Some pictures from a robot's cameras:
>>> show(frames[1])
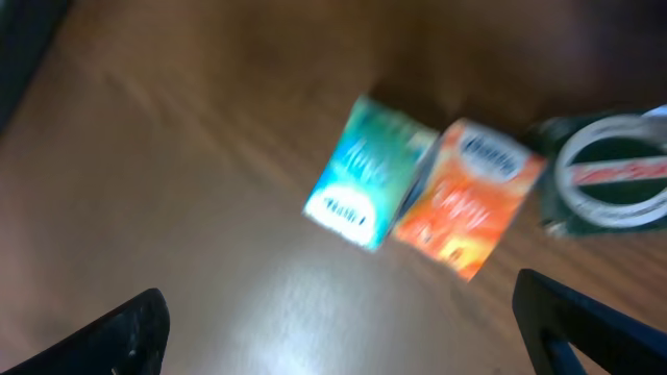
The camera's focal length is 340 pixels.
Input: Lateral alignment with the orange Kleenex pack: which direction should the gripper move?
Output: right
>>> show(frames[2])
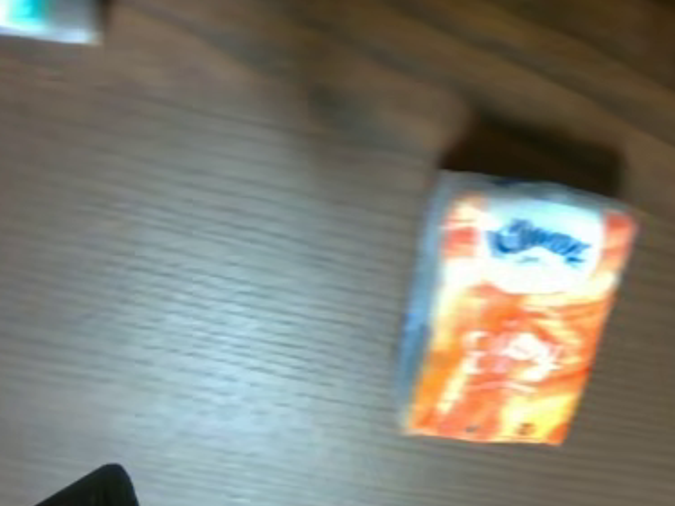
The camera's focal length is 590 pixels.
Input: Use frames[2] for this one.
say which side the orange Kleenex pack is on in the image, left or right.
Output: right
